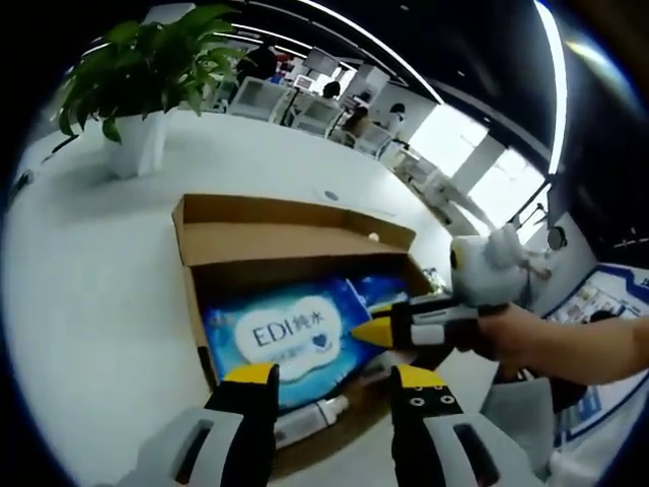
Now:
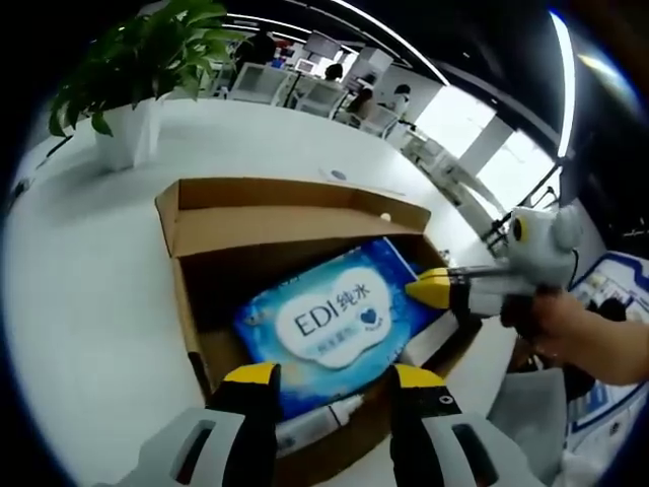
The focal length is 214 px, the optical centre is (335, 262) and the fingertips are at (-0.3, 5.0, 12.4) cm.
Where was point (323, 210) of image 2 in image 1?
[317, 229]
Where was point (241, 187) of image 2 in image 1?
[243, 204]
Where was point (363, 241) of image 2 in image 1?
[351, 260]
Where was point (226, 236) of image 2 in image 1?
[231, 250]
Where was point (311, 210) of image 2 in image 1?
[306, 229]
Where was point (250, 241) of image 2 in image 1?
[253, 256]
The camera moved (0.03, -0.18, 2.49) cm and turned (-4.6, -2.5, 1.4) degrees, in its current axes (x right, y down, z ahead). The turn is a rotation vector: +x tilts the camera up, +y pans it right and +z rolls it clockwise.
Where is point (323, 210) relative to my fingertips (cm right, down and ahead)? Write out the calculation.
Match in image 1: (317, 229)
Lens distortion: small
Corrected for the turn = (317, 229) rotated by (4.6, 2.5, -1.4) degrees = (325, 212)
Parallax in x = 325 - 323 = 2 px, too small to triangulate
Depth ≈ 32.4 cm
Right of the camera ≈ -1.7 cm
Down from the camera ≈ -8.0 cm
Offset = (right, down, depth) - fingertips = (-1.7, -8.0, 32.4) - (-0.3, 5.0, 12.4) = (-1.4, -13.0, 20.0) cm
Between the fingers? no
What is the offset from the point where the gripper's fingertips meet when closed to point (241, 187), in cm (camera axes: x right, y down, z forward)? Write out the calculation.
Match in image 1: (243, 204)
Lens distortion: too large to triangulate
Depth ≈ 25.2 cm
Right of the camera ≈ -12.4 cm
Down from the camera ≈ -10.0 cm
Offset = (right, down, depth) - fingertips = (-12.4, -10.0, 25.2) - (-0.3, 5.0, 12.4) = (-12.1, -15.0, 12.8) cm
Between the fingers? no
